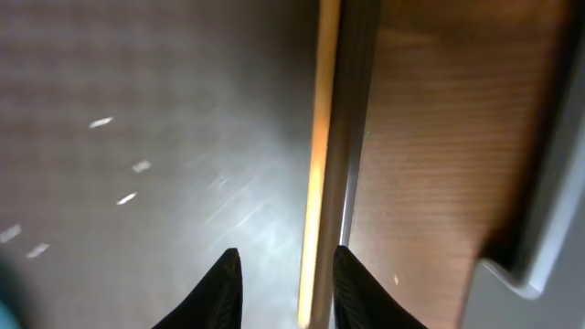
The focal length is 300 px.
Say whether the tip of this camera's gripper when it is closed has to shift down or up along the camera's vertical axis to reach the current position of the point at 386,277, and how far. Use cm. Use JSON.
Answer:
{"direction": "down", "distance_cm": 3.0}

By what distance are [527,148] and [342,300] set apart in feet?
0.41

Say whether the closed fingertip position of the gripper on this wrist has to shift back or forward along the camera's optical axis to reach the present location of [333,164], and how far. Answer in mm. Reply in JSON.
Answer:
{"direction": "forward", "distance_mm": 50}

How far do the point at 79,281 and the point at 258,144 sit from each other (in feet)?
0.45

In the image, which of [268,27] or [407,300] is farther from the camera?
[407,300]

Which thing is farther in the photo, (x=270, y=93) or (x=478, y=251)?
(x=478, y=251)

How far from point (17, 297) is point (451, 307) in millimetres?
260

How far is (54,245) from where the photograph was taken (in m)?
0.17

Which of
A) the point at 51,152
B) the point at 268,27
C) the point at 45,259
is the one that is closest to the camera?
the point at 268,27

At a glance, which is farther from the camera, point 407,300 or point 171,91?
point 407,300

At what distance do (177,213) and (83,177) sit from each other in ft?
0.17

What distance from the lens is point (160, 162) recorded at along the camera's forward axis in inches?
5.84

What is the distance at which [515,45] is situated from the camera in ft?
0.41

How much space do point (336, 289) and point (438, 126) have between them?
93 millimetres

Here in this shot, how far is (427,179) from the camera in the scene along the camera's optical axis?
14.7 centimetres

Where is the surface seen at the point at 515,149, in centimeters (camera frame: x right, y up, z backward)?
(10.8, 0.6, -14.1)

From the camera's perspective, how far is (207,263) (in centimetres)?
16.6

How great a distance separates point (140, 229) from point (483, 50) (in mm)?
189

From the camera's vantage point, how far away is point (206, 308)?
0.197ft

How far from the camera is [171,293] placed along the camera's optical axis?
0.17 m

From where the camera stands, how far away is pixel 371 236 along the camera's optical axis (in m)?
0.16

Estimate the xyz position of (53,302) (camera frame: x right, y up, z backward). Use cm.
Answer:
(-14.5, -8.6, -18.0)

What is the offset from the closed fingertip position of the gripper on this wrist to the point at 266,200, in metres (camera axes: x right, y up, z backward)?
(-0.012, 0.016, -0.058)

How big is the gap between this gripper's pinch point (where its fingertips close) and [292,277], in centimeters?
7.7

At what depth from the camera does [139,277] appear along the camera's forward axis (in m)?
0.17

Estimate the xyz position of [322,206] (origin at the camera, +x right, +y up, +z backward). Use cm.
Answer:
(1.7, -2.2, -15.1)

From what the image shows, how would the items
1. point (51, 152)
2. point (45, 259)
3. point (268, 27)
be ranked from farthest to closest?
point (45, 259) > point (51, 152) > point (268, 27)
